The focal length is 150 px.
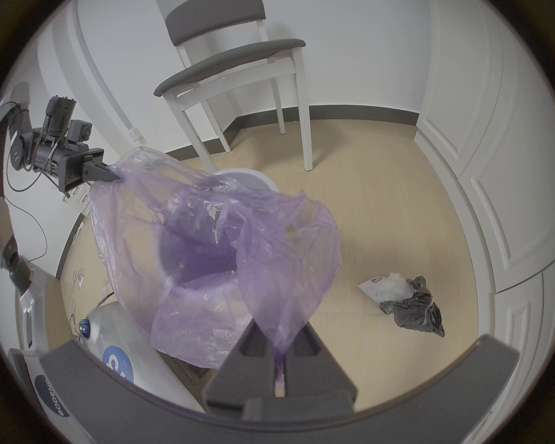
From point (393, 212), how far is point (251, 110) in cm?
95.4

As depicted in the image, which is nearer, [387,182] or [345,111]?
[387,182]

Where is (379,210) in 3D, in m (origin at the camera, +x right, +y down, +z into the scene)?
(0.324, -0.037, 0.417)

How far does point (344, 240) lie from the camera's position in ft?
1.29

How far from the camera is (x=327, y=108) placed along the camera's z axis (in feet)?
2.39

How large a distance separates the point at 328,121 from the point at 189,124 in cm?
78.4

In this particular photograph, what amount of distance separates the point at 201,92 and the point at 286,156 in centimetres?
44.2

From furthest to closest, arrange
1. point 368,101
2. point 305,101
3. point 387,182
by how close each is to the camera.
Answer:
point 368,101, point 387,182, point 305,101

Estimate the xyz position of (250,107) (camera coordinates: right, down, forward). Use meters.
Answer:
(-0.168, -0.721, 0.793)

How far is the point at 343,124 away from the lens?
725 mm

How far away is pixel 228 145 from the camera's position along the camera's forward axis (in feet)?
2.50

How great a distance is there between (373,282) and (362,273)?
51 mm

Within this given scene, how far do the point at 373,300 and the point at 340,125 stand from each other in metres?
0.87

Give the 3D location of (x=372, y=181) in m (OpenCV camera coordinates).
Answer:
(0.349, -0.151, 0.482)

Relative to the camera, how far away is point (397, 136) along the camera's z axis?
1.978 ft

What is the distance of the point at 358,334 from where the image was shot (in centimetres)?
26.7

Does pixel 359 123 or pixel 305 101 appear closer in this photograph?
pixel 305 101

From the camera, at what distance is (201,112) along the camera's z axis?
594 millimetres

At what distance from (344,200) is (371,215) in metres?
0.10

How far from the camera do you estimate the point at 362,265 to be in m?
0.35

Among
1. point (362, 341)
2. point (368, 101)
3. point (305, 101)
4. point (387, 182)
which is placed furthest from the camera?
point (368, 101)

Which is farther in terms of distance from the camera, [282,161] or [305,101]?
[282,161]

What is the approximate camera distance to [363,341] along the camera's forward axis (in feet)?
0.84
